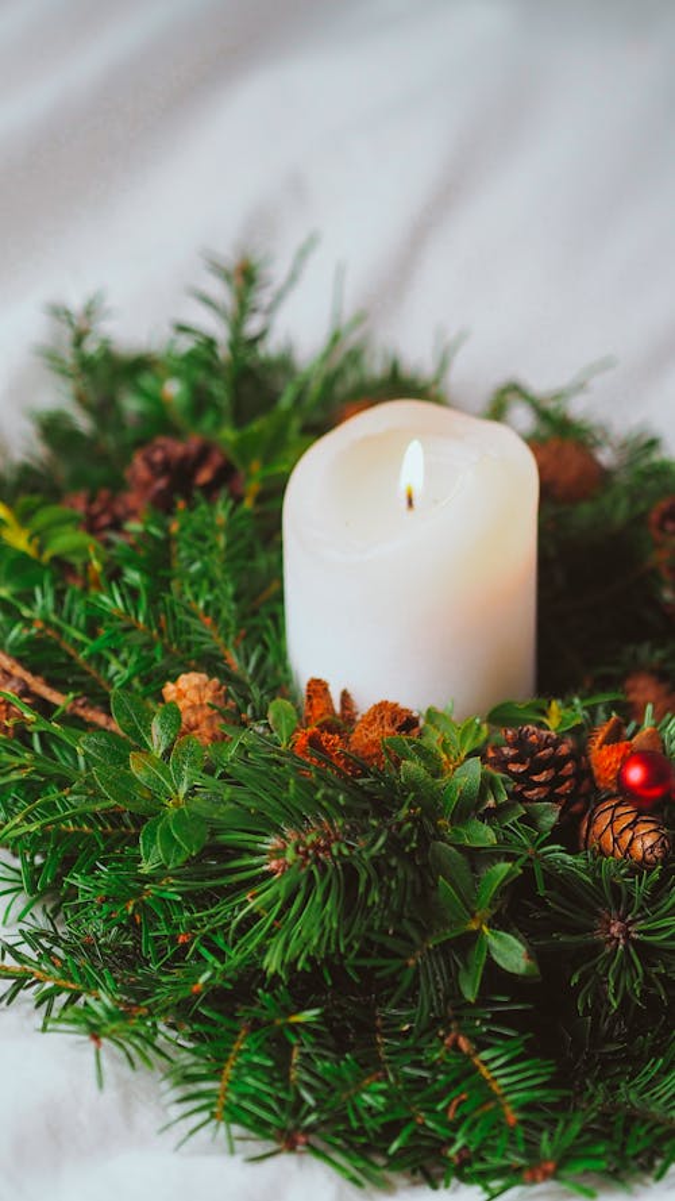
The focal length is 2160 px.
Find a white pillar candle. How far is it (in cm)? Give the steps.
Location: (413, 559)
Edge pixels: (405, 400), (421, 708)
Span in the image = √((421 - 405)² + (708 - 400)²) = 308 px
Real span ≈ 8.7 cm
Distance from the camera = focal length · real span / span in the image = 2160 · 8.7 / 308 = 61.0 cm
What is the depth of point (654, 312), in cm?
90.9
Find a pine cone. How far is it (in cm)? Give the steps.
Location: (178, 473)
Edge pixels: (127, 478), (234, 466)
Span in the image = √((234 - 127)² + (478 - 466)²) = 108 px
Real span ≈ 3.5 cm
Distance from the camera = focal length · real span / span in the image = 2160 · 3.5 / 108 = 70.0 cm
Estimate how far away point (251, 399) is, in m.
0.785
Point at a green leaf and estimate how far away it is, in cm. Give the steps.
Location: (473, 967)
Edge pixels: (466, 999), (482, 931)
Span in the image = √((482 - 466)² + (999 - 931)²) = 70 px
Real span ≈ 1.7 cm
Distance from the camera = focal length · real span / span in the image = 2160 · 1.7 / 70 = 52.5 cm
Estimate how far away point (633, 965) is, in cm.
56.0
